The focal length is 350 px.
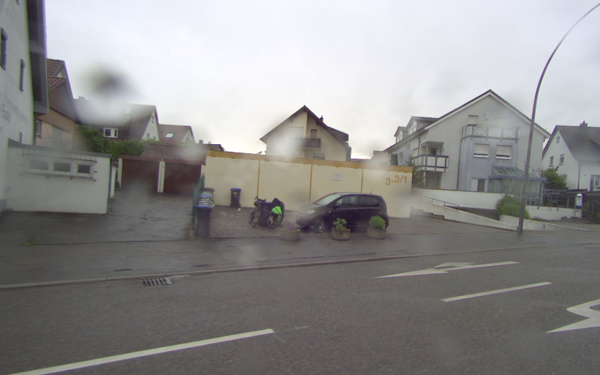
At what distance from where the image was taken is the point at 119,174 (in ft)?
80.5

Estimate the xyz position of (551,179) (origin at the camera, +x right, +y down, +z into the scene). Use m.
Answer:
(27.39, -0.84, 38.44)

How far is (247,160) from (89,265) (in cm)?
949

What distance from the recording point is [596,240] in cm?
1495

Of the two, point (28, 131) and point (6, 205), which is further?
point (28, 131)

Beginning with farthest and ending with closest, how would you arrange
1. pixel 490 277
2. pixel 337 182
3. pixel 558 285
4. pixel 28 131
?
pixel 337 182 → pixel 28 131 → pixel 490 277 → pixel 558 285

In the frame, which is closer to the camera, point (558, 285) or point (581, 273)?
point (558, 285)

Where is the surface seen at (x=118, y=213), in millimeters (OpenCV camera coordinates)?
(-7091, 973, 13414)

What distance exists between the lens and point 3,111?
11.3 meters

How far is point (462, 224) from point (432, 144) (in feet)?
58.6

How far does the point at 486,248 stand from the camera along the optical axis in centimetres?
1114

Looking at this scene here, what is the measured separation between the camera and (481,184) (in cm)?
2903

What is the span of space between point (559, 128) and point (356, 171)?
40187mm

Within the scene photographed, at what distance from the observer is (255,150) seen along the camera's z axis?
1984cm

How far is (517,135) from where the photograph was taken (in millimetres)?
31935

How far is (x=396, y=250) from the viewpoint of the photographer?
990 centimetres

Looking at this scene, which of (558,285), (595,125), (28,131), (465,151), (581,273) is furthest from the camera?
(595,125)

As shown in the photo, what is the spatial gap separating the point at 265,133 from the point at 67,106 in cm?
2234

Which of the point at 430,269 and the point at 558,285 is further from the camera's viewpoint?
the point at 430,269

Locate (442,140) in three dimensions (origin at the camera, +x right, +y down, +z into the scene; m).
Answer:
(12.97, -4.11, 32.05)

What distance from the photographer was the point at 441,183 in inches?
1260

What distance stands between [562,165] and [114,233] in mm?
51773

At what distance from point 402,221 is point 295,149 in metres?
24.4
